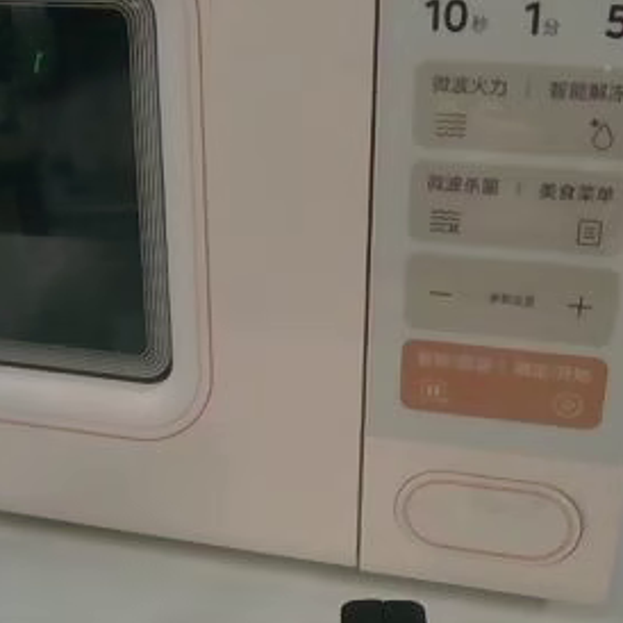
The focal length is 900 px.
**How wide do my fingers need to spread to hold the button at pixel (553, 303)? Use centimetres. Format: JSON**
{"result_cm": 2.2}

